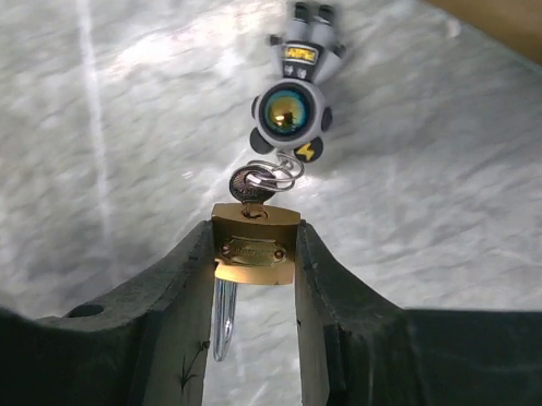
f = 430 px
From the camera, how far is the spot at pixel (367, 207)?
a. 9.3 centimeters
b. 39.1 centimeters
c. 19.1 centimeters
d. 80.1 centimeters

c. 19.1 centimeters

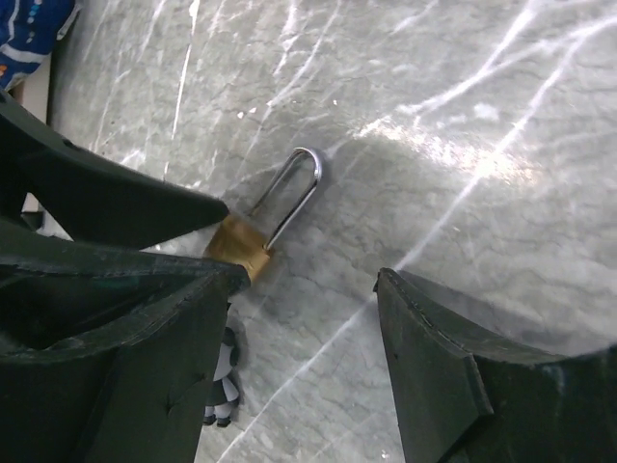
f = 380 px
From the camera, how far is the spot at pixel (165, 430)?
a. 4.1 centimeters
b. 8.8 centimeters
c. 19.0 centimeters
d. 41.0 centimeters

b. 8.8 centimeters

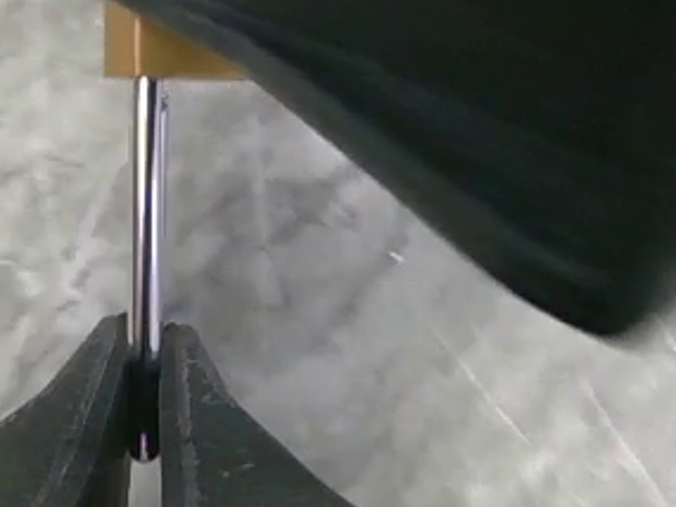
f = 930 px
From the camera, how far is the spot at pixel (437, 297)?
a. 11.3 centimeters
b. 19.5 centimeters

b. 19.5 centimeters

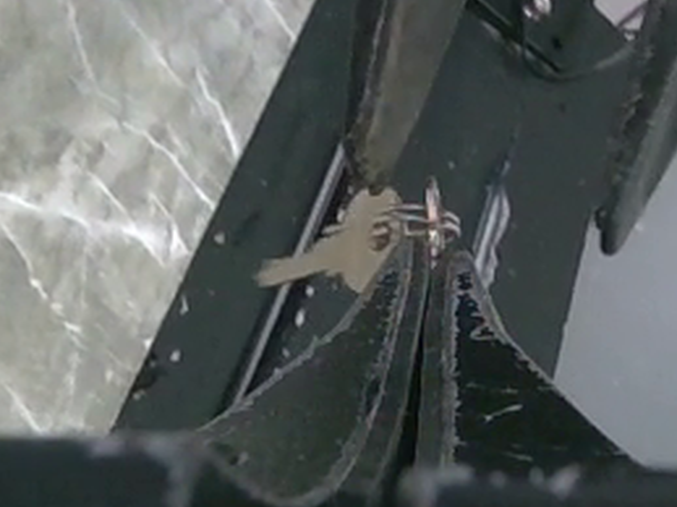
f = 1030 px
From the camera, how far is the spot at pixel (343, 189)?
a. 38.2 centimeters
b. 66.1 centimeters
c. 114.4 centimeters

a. 38.2 centimeters

